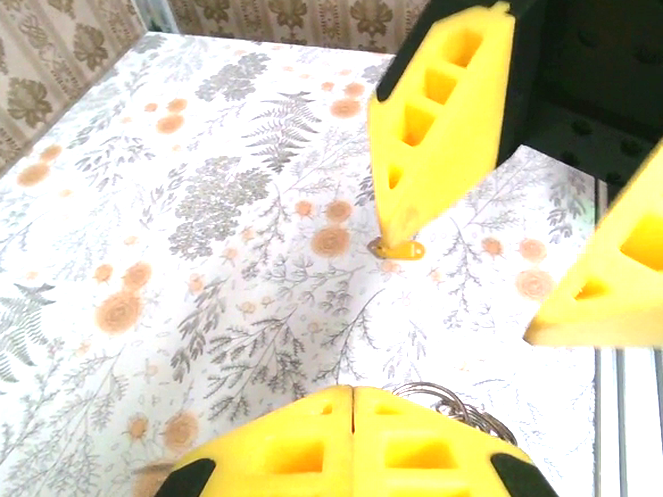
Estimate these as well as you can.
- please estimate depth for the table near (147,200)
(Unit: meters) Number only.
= 0.525
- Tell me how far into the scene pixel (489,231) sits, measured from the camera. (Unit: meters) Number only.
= 0.448
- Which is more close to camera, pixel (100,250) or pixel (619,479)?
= pixel (619,479)
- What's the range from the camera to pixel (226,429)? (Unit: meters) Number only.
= 0.364
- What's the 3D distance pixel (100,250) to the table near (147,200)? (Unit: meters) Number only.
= 0.078
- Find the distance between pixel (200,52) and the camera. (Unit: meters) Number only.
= 0.702
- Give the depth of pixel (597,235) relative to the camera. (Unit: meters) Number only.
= 0.088
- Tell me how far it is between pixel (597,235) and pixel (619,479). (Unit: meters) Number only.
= 0.320
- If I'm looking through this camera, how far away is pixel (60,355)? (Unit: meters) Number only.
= 0.420
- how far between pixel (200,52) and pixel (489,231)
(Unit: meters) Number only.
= 0.535
